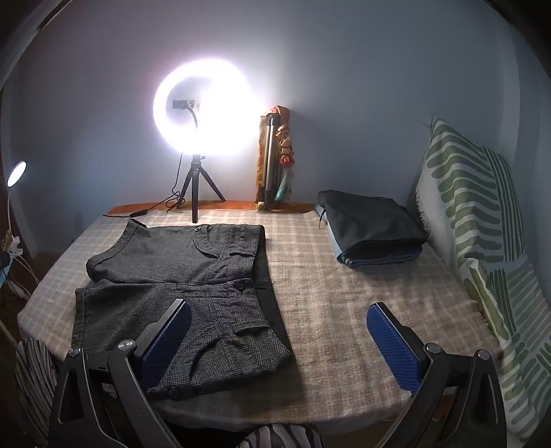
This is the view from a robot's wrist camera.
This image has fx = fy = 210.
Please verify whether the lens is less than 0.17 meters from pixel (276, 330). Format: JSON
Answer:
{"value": false}
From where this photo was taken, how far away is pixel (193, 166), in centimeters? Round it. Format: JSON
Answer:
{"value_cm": 57}
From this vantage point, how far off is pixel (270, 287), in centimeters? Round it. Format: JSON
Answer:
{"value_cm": 38}
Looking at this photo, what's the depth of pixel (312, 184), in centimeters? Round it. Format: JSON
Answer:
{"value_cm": 69}
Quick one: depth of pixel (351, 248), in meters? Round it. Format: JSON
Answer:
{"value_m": 0.42}
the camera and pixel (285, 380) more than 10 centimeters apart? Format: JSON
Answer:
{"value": true}
